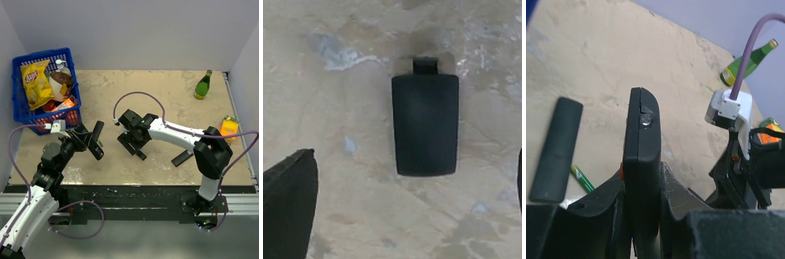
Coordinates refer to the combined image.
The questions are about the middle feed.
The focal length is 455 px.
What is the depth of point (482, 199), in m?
0.229
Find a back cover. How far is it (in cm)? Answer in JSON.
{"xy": [425, 121], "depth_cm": 18.8}
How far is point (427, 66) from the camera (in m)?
0.181
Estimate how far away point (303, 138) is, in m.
0.206
